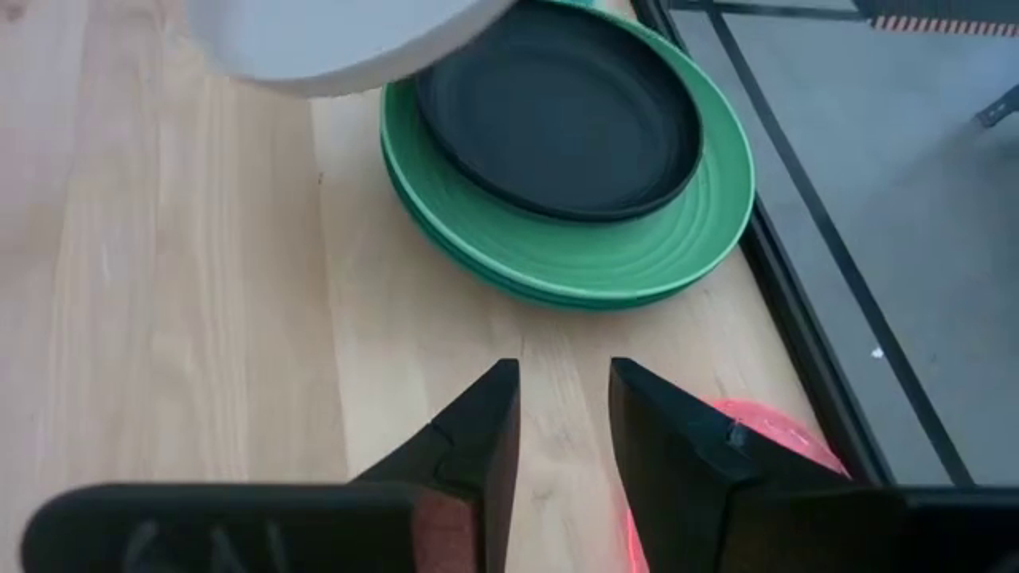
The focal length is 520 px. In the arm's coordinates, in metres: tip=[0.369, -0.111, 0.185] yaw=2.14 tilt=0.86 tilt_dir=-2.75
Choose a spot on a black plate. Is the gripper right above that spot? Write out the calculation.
Black plate: pixel (558, 112)
Where the gripper would land: (459, 487)
Offset right in the picture ≈ 0.051 m
Offset up in the picture ≈ 0.241 m
Picture right, in the arm's axes = (cos(yaw), sin(yaw)) = (cos(2.14), sin(2.14)) = (-0.539, 0.842)
Picture up, in the arm's axes = (-sin(yaw), cos(yaw)) = (-0.842, -0.539)
Move = offset right * picture right + offset up * picture up = 0.051 * (-0.539, 0.842) + 0.241 * (-0.842, -0.539) = (-0.230, -0.087) m
Target = tip + move = (0.369, -0.111) + (-0.230, -0.087) = (0.139, -0.198) m
Length of the move = sqrt((-0.230)^2 + (-0.087)^2) = 0.246 m
Lined up (within 0.02 m)? 0.246 >= 0.02, so no
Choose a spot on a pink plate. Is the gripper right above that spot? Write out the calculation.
Pink plate: pixel (774, 420)
Where the gripper would land: (459, 487)
Offset right in the picture ≈ 0.203 m
Offset up in the picture ≈ 0.046 m
Picture right, in the arm's axes = (cos(yaw), sin(yaw)) = (cos(2.14), sin(2.14)) = (-0.539, 0.842)
Picture up, in the arm's axes = (-sin(yaw), cos(yaw)) = (-0.842, -0.539)
Move = offset right * picture right + offset up * picture up = 0.203 * (-0.539, 0.842) + 0.046 * (-0.842, -0.539) = (-0.148, 0.146) m
Target = tip + move = (0.369, -0.111) + (-0.148, 0.146) = (0.221, 0.035) m
Length of the move = sqrt((-0.148)^2 + 0.146^2) = 0.208 m
Lined up (within 0.02 m)? 0.208 >= 0.02, so no
